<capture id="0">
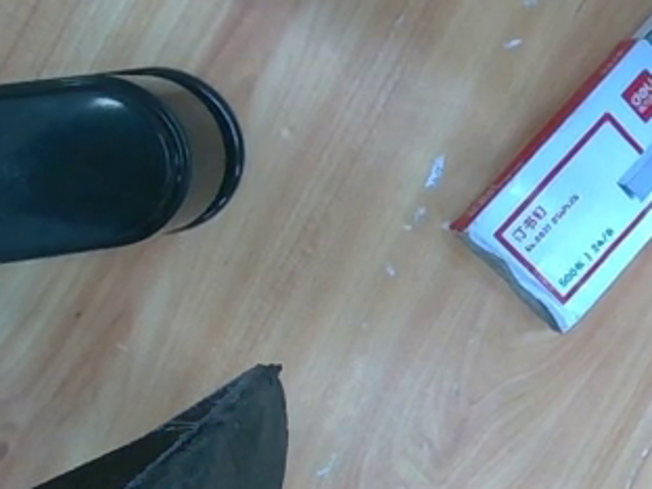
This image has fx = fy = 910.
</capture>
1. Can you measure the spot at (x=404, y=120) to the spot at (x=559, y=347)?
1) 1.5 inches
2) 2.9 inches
2) 2.9 inches
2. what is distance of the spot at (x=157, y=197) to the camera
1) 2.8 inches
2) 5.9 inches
2) 5.9 inches
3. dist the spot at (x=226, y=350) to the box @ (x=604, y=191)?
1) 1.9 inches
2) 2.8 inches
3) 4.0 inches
3) 4.0 inches
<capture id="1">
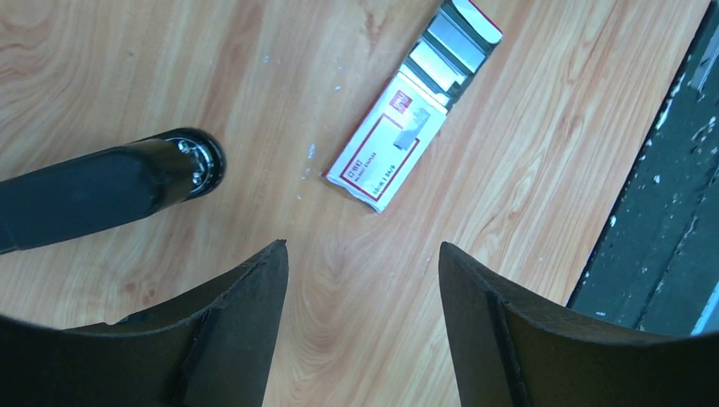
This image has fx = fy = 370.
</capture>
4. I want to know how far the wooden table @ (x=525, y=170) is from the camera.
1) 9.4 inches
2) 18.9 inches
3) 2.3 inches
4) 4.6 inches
1) 9.4 inches
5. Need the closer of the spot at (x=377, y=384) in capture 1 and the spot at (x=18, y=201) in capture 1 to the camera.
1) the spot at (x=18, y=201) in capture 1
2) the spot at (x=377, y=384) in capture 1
1) the spot at (x=18, y=201) in capture 1
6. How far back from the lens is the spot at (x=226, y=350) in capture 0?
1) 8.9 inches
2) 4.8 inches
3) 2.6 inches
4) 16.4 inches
1) 8.9 inches
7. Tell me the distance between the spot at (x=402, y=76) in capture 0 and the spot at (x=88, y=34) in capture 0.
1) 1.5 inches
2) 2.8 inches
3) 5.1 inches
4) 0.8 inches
2) 2.8 inches
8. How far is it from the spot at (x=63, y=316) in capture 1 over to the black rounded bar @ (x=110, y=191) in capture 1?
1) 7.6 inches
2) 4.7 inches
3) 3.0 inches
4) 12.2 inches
2) 4.7 inches
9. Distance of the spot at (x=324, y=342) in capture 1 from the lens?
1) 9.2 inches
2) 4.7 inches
1) 9.2 inches
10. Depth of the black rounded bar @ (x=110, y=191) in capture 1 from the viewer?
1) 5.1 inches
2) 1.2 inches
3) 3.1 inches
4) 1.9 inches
1) 5.1 inches
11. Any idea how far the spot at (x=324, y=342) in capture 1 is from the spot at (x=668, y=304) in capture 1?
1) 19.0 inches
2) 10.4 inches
2) 10.4 inches
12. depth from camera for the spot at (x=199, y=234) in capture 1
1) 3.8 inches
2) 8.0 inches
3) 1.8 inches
2) 8.0 inches
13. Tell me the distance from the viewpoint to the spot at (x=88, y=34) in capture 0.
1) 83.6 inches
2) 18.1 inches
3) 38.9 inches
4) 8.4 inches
4) 8.4 inches
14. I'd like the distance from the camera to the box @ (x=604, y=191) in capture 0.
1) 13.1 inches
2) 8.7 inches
2) 8.7 inches
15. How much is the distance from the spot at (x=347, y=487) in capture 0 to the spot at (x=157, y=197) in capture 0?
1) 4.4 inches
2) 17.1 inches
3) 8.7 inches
1) 4.4 inches
